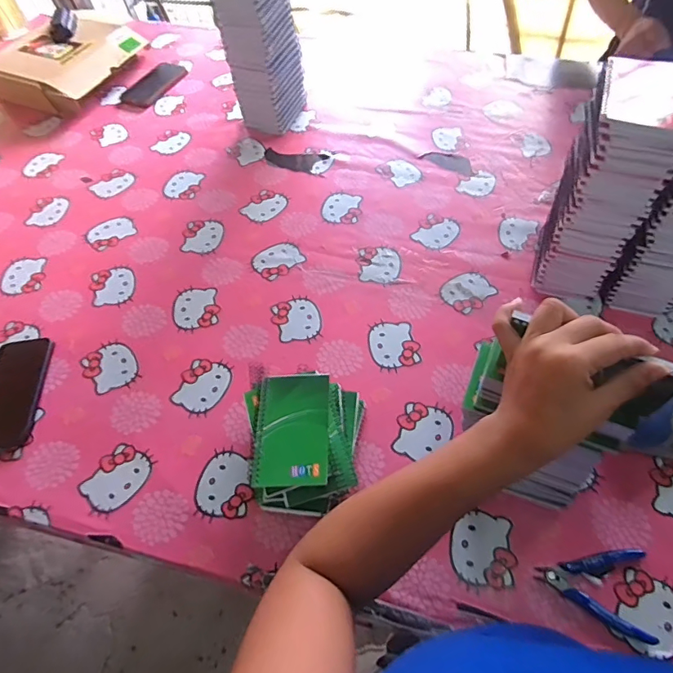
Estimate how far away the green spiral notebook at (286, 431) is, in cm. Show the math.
Opposite edges: (290, 375), (290, 487)
Physical size across the line of sight ≈ 12.8 cm
Apparent size = 487 - 375 = 112 px
Focal length ≈ 450 px
Distance = focal length * physical size / apparent size = 450 * 12.8 / 112 = 51.4 cm
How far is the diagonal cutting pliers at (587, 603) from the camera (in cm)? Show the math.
Opposite edges: (536, 568), (659, 642)
Physical size across the line of sight ≈ 15.6 cm
Apparent size = sqrt((659 - 536)^2 + (642 - 568)^2) = 144 px
Distance = focal length * physical size / apparent size = 450 * 15.6 / 144 = 48.8 cm
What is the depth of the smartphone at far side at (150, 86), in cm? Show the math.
Opposite edges: (127, 106), (180, 65)
Physical size across the line of sight ≈ 15.8 cm
Apparent size = sqrt((180 - 127)^2 + (106 - 65)^2) = 67 px
Distance = focal length * physical size / apparent size = 450 * 15.8 / 67 = 106.1 cm
